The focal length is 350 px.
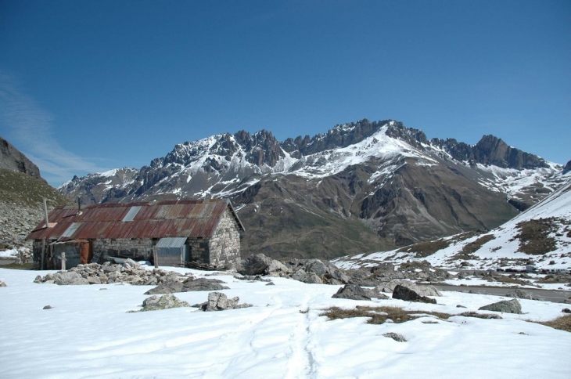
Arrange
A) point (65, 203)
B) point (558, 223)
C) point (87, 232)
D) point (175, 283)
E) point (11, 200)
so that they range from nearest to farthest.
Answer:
point (175, 283) → point (87, 232) → point (558, 223) → point (11, 200) → point (65, 203)

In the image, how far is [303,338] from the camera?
28.6ft

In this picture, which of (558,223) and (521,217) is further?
(521,217)

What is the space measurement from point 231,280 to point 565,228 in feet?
166

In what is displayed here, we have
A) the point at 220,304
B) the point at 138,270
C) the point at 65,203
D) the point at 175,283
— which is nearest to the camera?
the point at 220,304

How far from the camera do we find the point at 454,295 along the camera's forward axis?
60.1ft

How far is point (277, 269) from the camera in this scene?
27141mm

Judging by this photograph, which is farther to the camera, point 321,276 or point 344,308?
point 321,276

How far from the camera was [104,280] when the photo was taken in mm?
21172

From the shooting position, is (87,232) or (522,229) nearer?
(87,232)

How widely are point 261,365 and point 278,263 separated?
2114 cm

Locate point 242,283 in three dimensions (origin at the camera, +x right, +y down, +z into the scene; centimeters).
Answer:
(-252, 552, 2078)

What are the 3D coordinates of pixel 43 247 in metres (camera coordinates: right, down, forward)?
(-21.35, 5.07, 31.06)

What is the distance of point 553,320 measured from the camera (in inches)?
436

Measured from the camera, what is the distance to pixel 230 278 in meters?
22.8

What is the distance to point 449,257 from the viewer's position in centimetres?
5506

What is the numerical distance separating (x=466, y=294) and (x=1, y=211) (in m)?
68.1

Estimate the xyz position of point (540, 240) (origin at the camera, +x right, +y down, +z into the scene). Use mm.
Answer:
(34856, 6907, 48219)

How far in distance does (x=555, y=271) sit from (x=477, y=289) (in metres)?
17.7

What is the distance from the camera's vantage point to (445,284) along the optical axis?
1009 inches

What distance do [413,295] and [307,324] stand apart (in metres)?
6.87

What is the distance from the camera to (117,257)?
29984mm

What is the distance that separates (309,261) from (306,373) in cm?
2408
